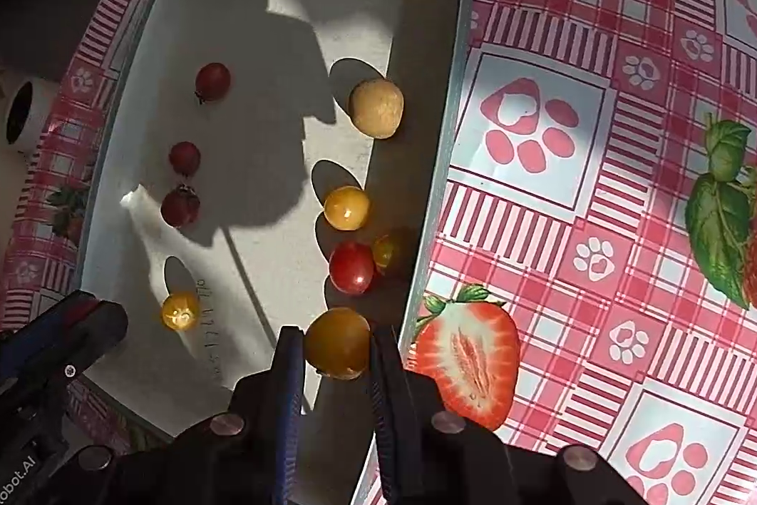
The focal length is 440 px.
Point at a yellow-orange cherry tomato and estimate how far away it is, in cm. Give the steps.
Pixel: (337, 343)
Edges: (337, 307), (337, 379)
Size in pixels = 379 - 307 = 72 px
Real size ≈ 2.1 cm
Distance from the camera = focal length * real size / size in pixels = 440 * 2.1 / 72 = 12.8 cm
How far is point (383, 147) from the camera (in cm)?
21.2
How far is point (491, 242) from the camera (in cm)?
19.0
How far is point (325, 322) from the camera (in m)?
0.12
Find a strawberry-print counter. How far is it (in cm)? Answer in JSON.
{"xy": [594, 171], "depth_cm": 17.3}
